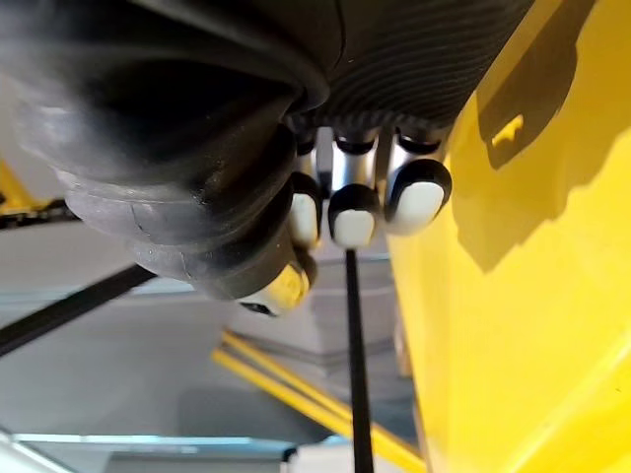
Using depth, how far is point <308, 132> from point <619, 403>?
Options: 11 centimeters | 16 centimeters
16 centimeters
Need depth of point <119, 228> from the camera.
Options: 6 centimeters | 3 centimeters
6 centimeters
Less than 20 centimeters between the lens and point <619, 403>?
Options: Yes | No
Yes
Depth reading at point <576, 217>?
Options: 12 centimeters | 25 centimeters
12 centimeters
Hey, which is nearer the camera, point <308, 132> or point <483, 65>?
Options: point <483, 65> | point <308, 132>
point <483, 65>
How far does the camera sit from point <431, 203>?
Options: 5 centimeters | 10 centimeters | 3 centimeters | 2 centimeters
10 centimeters
